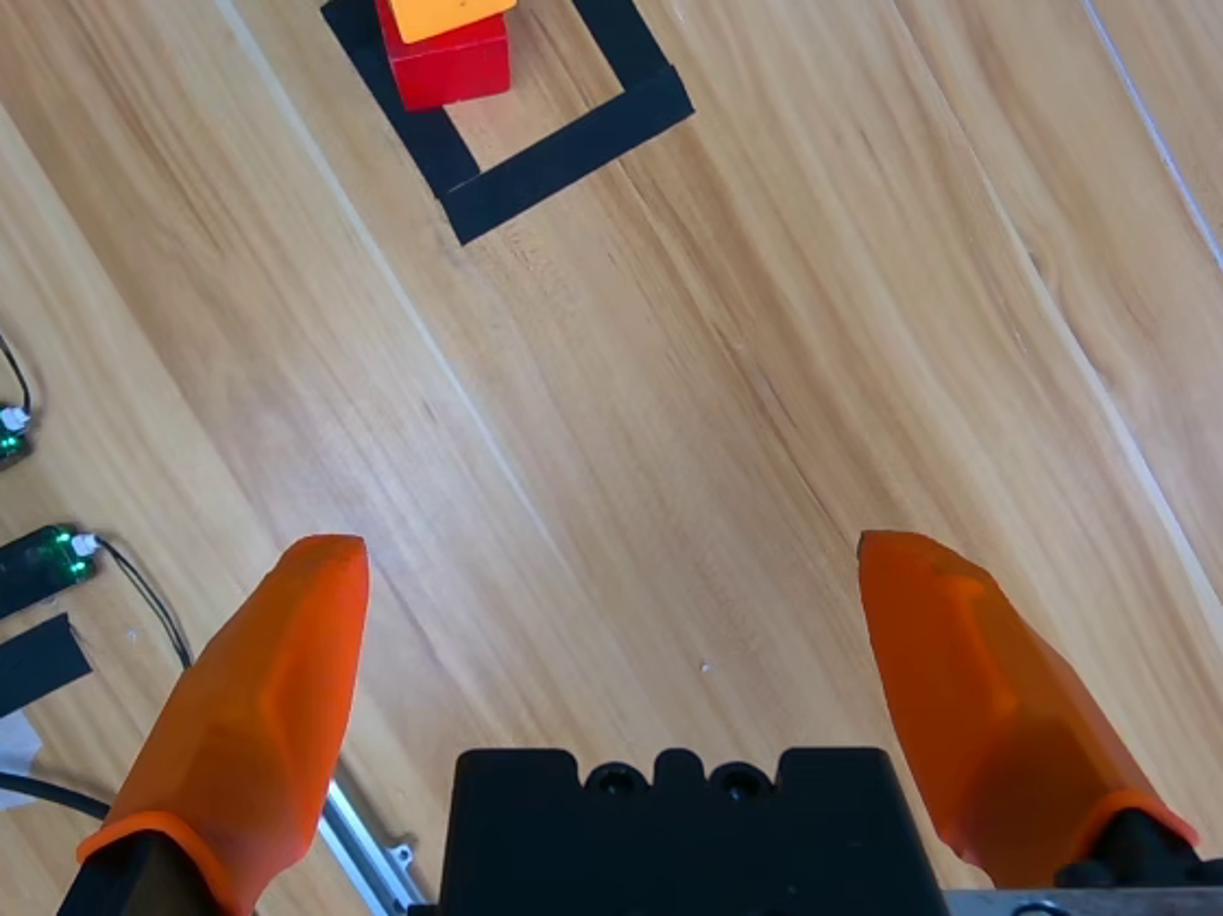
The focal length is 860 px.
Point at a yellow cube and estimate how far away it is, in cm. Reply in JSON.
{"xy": [434, 5], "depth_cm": 26.1}
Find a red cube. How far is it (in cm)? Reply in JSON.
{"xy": [454, 66], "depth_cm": 29.0}
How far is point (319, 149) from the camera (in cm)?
31.7
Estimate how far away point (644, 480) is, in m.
0.33
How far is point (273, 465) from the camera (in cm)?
32.3
